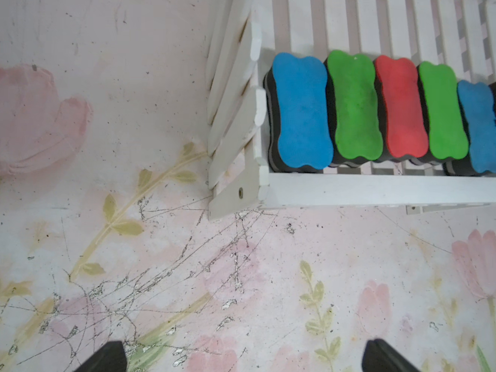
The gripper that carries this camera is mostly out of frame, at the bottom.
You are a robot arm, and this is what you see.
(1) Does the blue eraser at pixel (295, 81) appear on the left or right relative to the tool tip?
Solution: Right for the blue eraser at pixel (295, 81).
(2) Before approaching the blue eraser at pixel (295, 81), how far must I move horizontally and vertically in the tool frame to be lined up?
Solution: Move the gripper 1.3 in right and 3.3 in up.
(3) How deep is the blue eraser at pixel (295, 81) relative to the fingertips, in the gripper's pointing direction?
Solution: Around 4.6 in forward.
